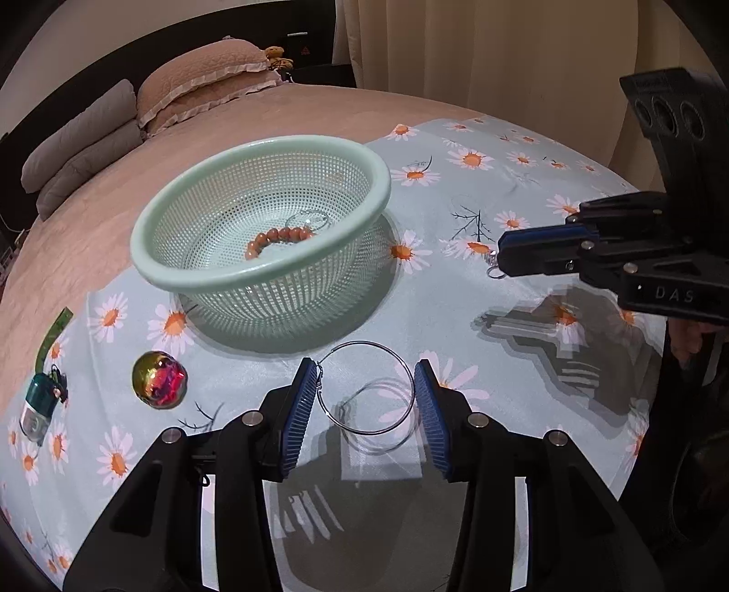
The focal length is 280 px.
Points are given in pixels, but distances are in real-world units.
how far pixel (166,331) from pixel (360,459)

I get 18.2 centimetres.

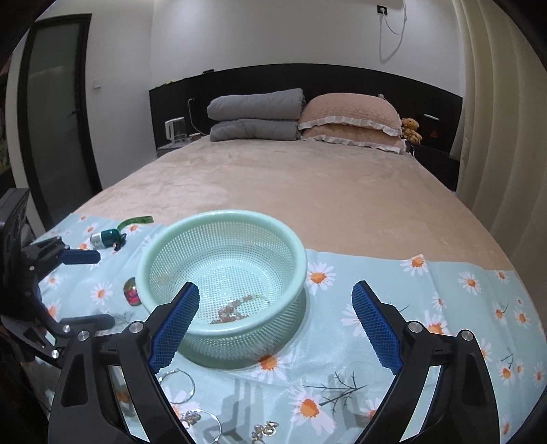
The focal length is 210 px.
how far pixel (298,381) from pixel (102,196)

I get 89.5 centimetres.

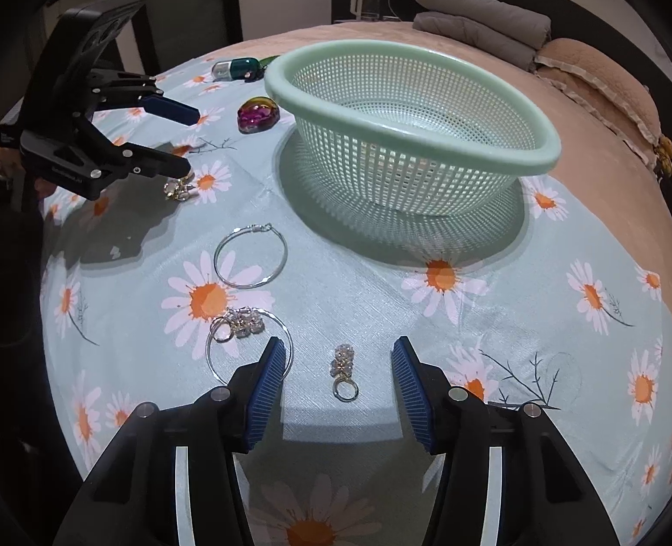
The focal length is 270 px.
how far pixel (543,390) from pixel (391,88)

I get 28.8 centimetres.

